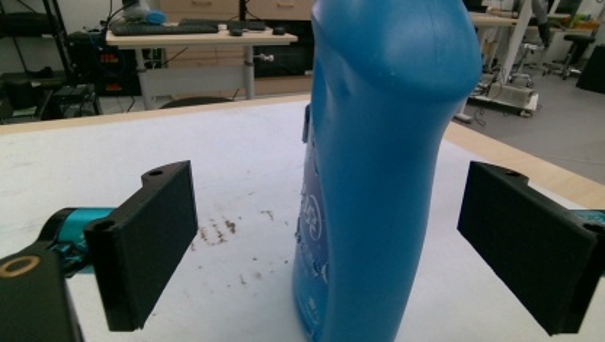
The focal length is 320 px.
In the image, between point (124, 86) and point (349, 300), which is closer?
point (349, 300)

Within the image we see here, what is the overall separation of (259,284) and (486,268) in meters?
0.160

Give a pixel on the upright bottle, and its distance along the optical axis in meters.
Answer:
(384, 171), 0.105 meters

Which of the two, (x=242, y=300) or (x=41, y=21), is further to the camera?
(x=41, y=21)

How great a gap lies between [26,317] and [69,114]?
1.722 meters

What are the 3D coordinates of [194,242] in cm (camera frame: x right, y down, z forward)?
(-7.9, 5.2, 23.0)

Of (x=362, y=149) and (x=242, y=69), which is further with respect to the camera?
(x=242, y=69)

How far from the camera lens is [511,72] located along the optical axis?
2.942 metres

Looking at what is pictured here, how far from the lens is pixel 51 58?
2.383 meters

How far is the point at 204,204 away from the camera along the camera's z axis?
10.69 inches

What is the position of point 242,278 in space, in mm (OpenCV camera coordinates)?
(-39, 70, 204)

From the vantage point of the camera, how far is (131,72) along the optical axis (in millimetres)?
2361

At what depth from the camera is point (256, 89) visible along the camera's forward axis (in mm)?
2608

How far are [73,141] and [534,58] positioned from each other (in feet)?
16.770

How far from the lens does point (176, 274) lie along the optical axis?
0.669 feet

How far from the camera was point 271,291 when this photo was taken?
19.8 cm

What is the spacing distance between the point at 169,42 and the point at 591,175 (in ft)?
7.369

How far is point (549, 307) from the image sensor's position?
2.81 inches
